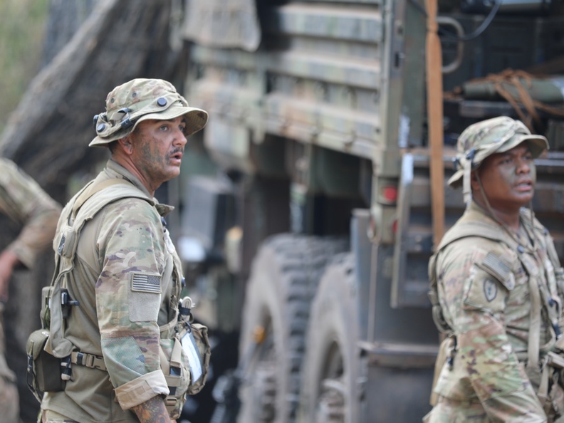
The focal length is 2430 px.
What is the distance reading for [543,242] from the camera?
27.7ft

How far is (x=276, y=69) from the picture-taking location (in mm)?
13238

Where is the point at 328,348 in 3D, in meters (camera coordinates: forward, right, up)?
(12.16, 0.23, -0.69)

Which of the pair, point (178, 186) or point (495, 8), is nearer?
point (495, 8)

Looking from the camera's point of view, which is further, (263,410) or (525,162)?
(263,410)

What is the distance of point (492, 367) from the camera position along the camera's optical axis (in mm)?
7746

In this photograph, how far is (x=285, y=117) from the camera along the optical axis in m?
13.0

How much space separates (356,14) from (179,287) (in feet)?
12.7

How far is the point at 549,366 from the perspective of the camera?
8076 millimetres

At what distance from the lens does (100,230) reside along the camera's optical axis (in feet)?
23.2

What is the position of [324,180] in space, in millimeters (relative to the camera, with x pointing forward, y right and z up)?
(12573, 219, 160)

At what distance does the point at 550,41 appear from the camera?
11787 mm

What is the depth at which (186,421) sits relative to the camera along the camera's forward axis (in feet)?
50.3

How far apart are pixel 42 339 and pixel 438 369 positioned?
1.92 meters

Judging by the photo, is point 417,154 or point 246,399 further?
point 246,399

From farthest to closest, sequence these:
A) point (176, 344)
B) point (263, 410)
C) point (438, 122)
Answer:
point (263, 410), point (438, 122), point (176, 344)

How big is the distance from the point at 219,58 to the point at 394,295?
585 cm

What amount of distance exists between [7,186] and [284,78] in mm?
2404

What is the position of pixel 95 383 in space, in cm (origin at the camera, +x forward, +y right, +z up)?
(722, -56, -51)

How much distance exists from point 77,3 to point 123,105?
1211 centimetres

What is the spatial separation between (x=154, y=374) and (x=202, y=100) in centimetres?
943

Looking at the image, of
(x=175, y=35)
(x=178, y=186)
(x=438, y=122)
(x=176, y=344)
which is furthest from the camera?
(x=178, y=186)

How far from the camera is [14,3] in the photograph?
31032mm
